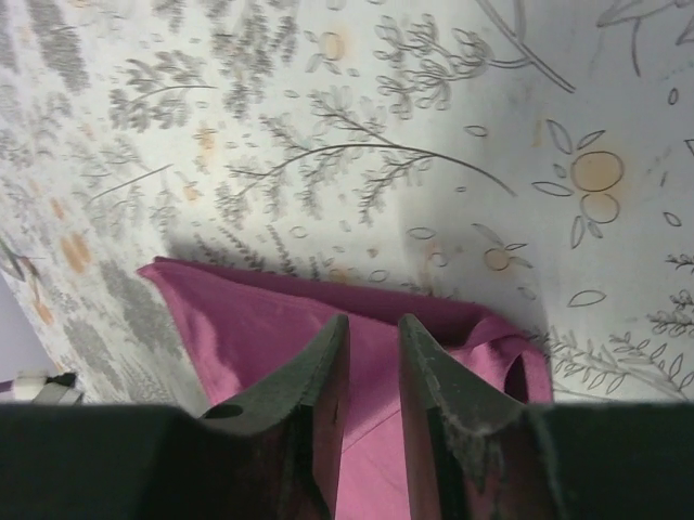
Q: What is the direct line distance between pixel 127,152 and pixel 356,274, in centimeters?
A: Approx. 17.7 centimeters.
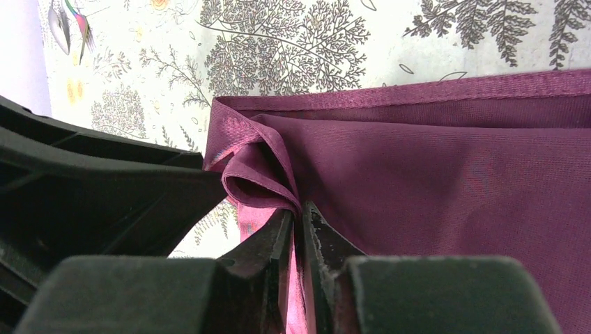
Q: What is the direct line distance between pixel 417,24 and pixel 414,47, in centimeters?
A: Approx. 0.8 centimeters.
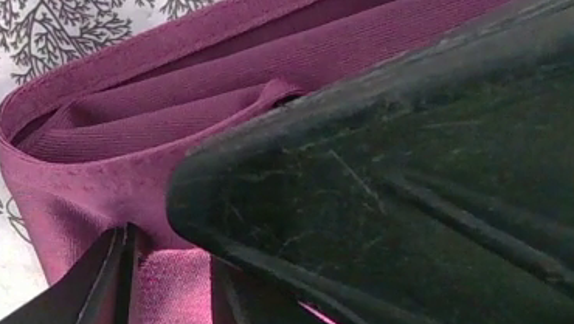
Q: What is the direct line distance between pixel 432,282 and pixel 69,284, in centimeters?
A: Approx. 5.5 centimeters.
